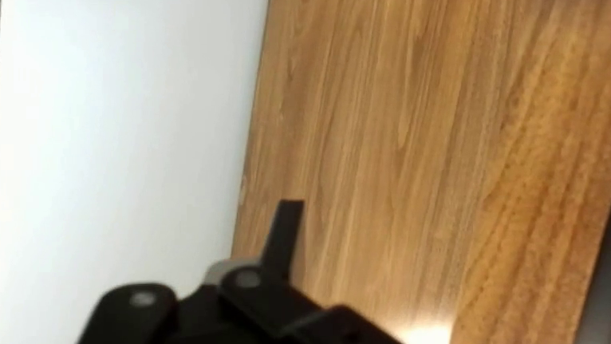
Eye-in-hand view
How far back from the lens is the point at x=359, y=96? Somewhere near 61.4 centimetres.
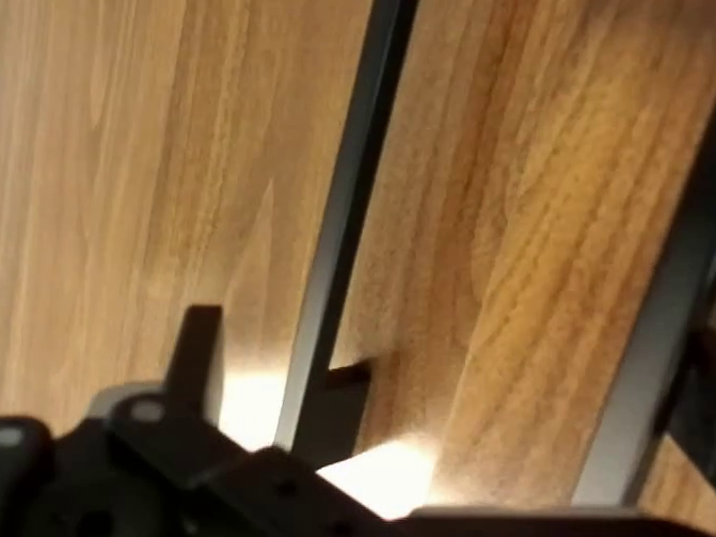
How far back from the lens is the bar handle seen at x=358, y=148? Somewhere near 23.0 centimetres.
